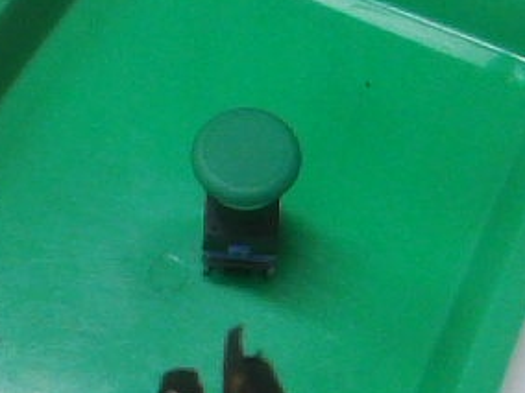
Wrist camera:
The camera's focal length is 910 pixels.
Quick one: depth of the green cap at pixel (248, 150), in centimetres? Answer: about 31.3 cm
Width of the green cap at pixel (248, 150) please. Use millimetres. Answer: about 37 mm
